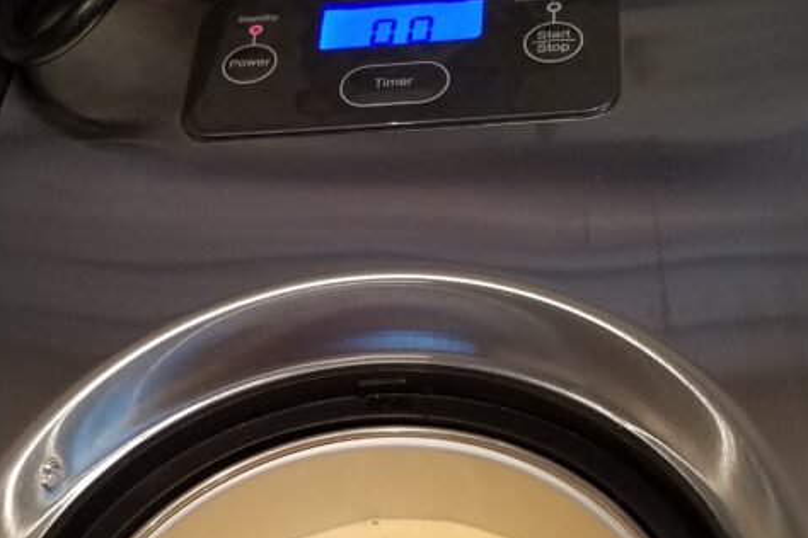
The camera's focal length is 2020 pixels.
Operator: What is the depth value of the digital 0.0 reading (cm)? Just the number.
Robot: 65.0
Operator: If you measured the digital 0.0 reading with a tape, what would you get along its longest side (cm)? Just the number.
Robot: 5.3
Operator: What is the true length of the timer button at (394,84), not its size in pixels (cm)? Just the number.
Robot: 3.4
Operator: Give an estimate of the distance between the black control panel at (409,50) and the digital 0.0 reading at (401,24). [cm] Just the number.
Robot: 1.2
